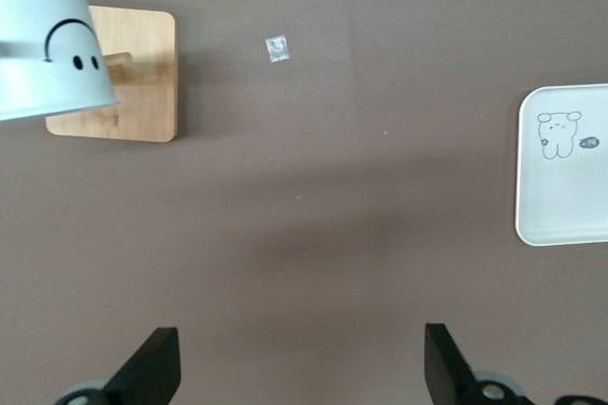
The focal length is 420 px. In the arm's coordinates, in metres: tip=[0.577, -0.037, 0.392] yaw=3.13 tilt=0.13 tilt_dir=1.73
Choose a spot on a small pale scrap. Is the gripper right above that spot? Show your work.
Small pale scrap: at (278, 52)
Going straight down, the gripper lands at: (316, 159)
Offset right in the picture ≈ -0.043 m
Offset up in the picture ≈ 0.140 m
Picture right, in the arm's axes = (cos(yaw), sin(yaw)) = (cos(3.13), sin(3.13)) = (-1.000, 0.012)
Picture up, in the arm's axes = (-sin(yaw), cos(yaw)) = (-0.012, -1.000)
Move = offset right × picture right + offset up × picture up = -0.043 × (-1.000, 0.012) + 0.140 × (-0.012, -1.000) = (0.041, -0.141) m
Goal = tip + move = (0.577, -0.037) + (0.041, -0.141) = (0.618, -0.178) m
Length of the move = √(0.041² + (-0.141)²) = 0.147 m
Lined up (within 0.02 m)? 0.147 ≥ 0.02, so no
